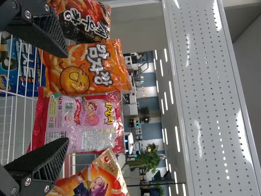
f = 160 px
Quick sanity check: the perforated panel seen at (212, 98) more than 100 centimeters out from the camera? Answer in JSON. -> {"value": false}
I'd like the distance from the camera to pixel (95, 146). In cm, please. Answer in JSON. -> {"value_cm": 39.6}
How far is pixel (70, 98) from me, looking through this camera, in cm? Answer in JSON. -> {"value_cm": 38.1}
